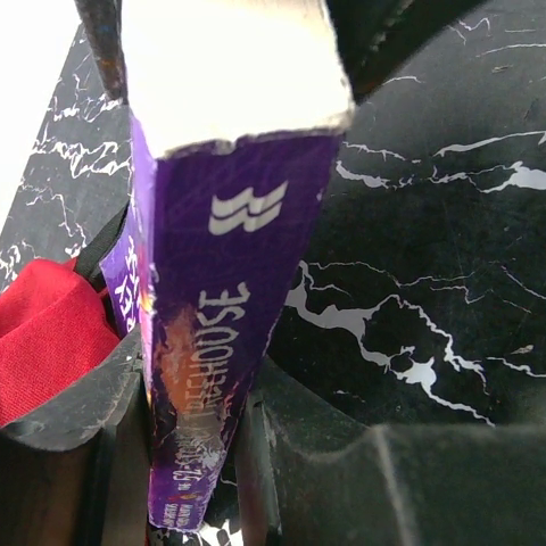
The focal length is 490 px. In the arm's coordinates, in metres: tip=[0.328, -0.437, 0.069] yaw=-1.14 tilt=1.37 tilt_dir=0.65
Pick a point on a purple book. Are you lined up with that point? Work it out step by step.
Purple book: at (241, 105)
Where the gripper would land, going straight down: (302, 363)
Offset right in the image ≈ 0.085 m (as if seen from straight overhead; perspective puts the point's pixel left of the landing spot)
Offset up in the image ≈ -0.011 m (as if seen from straight overhead; perspective puts the point's pixel above the landing spot)
Image right, in the arm's axes = (cos(yaw), sin(yaw)) = (cos(-1.14), sin(-1.14)) = (0.418, -0.909)
Image up, in the arm's axes = (-sin(yaw), cos(yaw)) = (0.909, 0.418)
Move = offset right · image right + offset up · image up = 0.085 · (0.418, -0.909) + (-0.011) · (0.909, 0.418) = (0.026, -0.082) m
Target = tip + move = (0.328, -0.437) + (0.026, -0.082) = (0.354, -0.519) m
Distance to move = √(0.026² + (-0.082)²) = 0.086 m
Lined up (within 0.02 m)? 0.086 ≥ 0.02, so no
